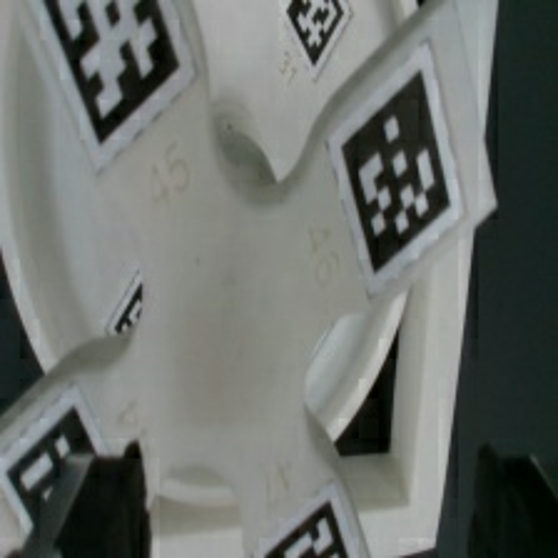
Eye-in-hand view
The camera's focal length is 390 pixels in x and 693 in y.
the spot at pixel x=103, y=272 depth (from camera): 0.199 metres
more distant: the spot at pixel x=487, y=66 or the spot at pixel x=541, y=491: The spot at pixel x=487, y=66
the spot at pixel x=205, y=178 camera distance: 0.089 metres
relative depth the spot at pixel x=494, y=349 wrt the spot at pixel x=335, y=188: 0.159 metres
